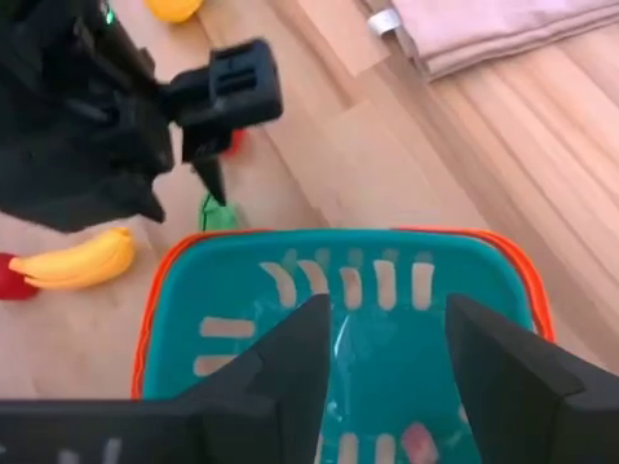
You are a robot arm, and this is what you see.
What vertical offset, in the gripper frame, lies between the beige cloth at x=456, y=32 and the gripper's approach axis? Answer in inches.
Answer: You need 3.6 in up.
Give me the fingertip distance to the basket at x=238, y=277. Answer in inches.
Answer: 8.1 in from the fingertips.
Which way must you shift to be aligned with the beige cloth at x=456, y=32: left or right?
Answer: Right, that's it.
What forward advance puts the fingertips level with the beige cloth at x=456, y=32? Answer in inches.
Answer: That'd be 11.6 in.
